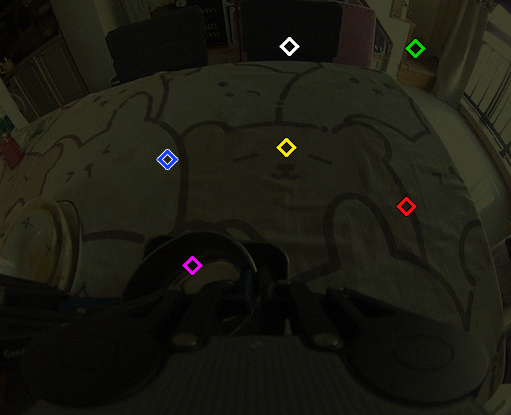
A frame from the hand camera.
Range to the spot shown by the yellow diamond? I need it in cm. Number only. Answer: 32
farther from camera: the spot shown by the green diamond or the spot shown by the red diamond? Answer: spot shown by the green diamond
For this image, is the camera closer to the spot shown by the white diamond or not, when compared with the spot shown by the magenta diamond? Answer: no
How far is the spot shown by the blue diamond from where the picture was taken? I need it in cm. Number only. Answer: 32
